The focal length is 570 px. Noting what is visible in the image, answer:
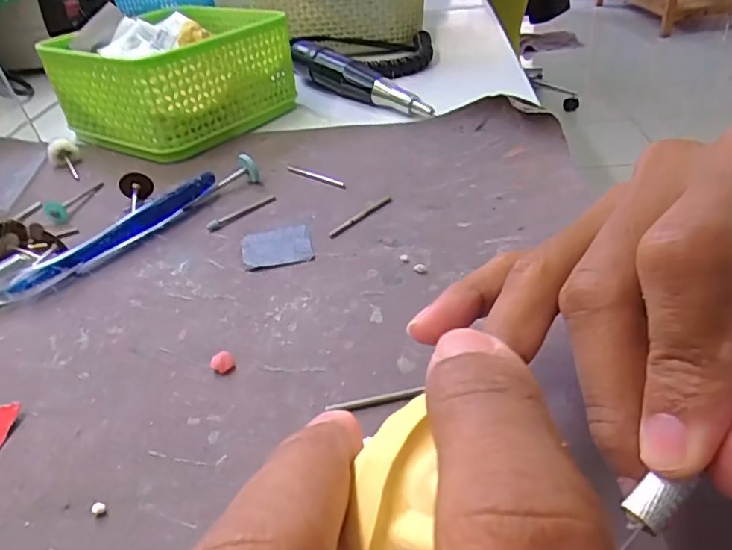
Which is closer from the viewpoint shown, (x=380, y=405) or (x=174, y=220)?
(x=380, y=405)

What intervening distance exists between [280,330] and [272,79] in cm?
24.4

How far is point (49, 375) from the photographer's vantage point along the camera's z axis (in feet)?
0.688

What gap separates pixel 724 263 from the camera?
0.349 feet

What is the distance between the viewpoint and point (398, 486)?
0.290 feet

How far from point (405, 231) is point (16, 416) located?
6.65 inches

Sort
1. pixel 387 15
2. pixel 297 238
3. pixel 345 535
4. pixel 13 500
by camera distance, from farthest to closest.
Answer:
pixel 387 15
pixel 297 238
pixel 13 500
pixel 345 535

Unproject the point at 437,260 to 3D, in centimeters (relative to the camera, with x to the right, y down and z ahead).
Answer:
(3.1, -0.6, 24.6)

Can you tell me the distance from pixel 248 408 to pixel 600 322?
0.114m

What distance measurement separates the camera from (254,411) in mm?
186

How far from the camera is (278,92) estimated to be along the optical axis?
0.409m

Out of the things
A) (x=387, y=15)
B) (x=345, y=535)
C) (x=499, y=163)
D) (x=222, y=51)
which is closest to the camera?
(x=345, y=535)

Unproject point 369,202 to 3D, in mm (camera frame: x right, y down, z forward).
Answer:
(2, -37, 294)

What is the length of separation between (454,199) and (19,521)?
0.218 meters

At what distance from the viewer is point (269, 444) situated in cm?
17.5

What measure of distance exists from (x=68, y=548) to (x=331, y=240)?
15.8 cm

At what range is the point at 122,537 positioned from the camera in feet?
0.507

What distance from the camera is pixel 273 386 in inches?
7.68

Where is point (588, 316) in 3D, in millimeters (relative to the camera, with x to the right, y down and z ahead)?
(51, 9, 130)

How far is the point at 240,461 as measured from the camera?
171mm

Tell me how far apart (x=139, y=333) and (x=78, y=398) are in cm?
3.4

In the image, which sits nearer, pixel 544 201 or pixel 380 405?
pixel 380 405

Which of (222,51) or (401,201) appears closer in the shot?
(401,201)
